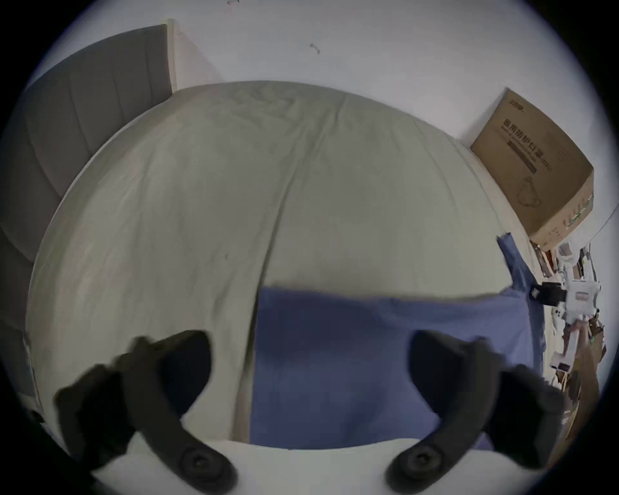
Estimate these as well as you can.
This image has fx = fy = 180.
The photo places point column 272, row 296 at a depth of 0.137 meters.
Depth comparison of point column 273, row 329 and point column 208, row 239: the farther is point column 208, row 239.
The camera depth at point column 307, row 392 is 0.105 meters.
Point column 169, row 160 sits 0.199 meters from the camera.
